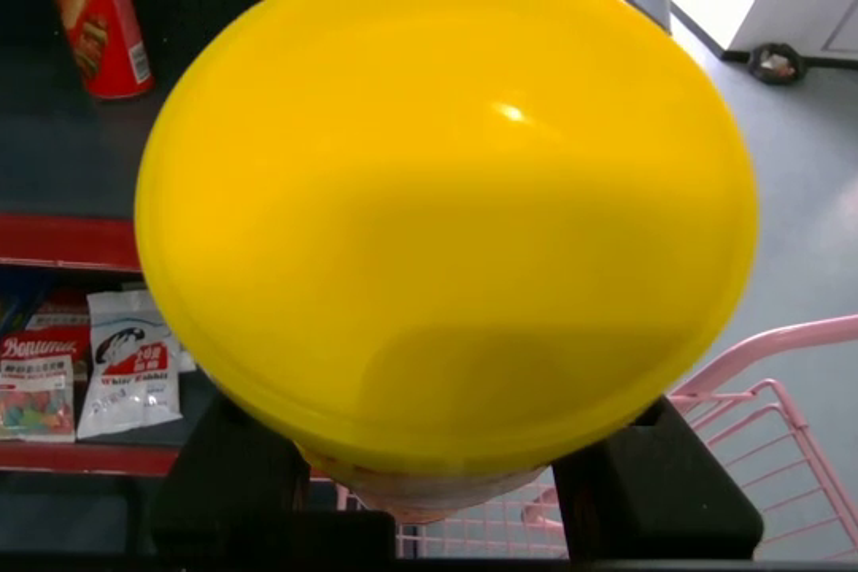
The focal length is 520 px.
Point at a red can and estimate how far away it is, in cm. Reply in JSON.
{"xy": [124, 70], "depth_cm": 49.3}
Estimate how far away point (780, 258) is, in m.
1.904
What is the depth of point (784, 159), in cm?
232.3
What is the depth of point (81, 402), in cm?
72.9
